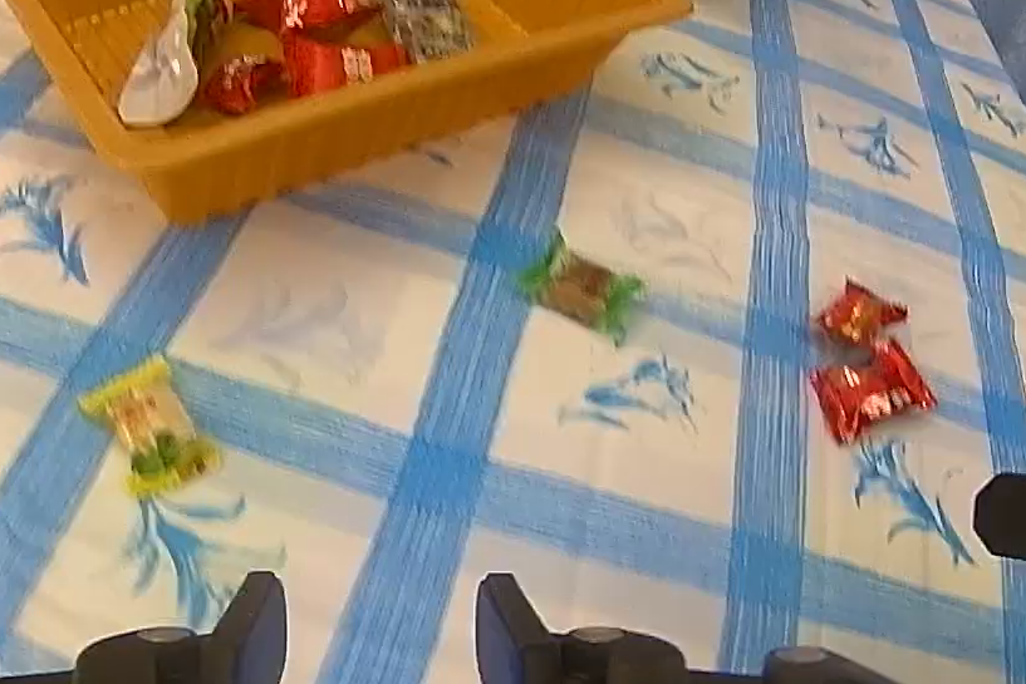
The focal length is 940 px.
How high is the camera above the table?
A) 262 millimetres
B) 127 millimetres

A

